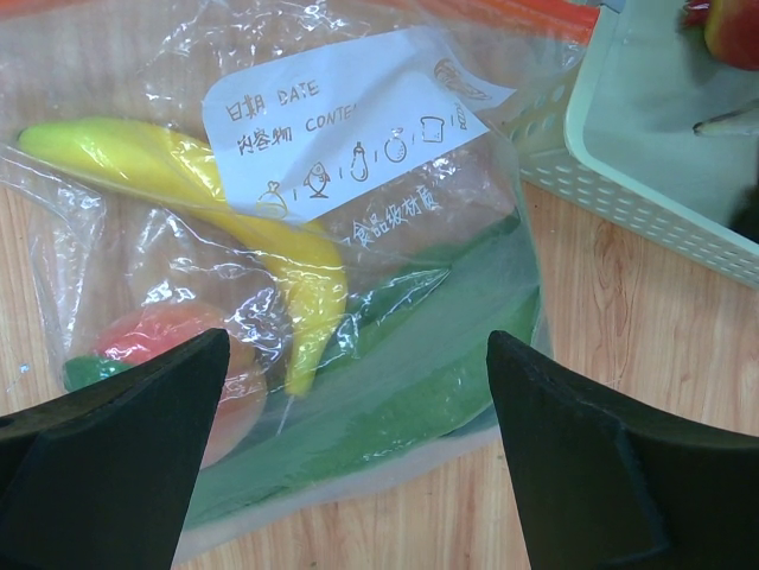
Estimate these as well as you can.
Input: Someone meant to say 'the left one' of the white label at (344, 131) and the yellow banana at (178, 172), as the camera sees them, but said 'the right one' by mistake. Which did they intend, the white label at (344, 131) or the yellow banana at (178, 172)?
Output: the yellow banana
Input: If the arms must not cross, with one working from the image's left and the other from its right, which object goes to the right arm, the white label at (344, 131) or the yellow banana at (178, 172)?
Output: the white label
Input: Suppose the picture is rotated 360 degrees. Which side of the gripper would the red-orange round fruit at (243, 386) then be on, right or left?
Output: left
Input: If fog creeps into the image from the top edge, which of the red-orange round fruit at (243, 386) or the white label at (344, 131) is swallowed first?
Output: the white label
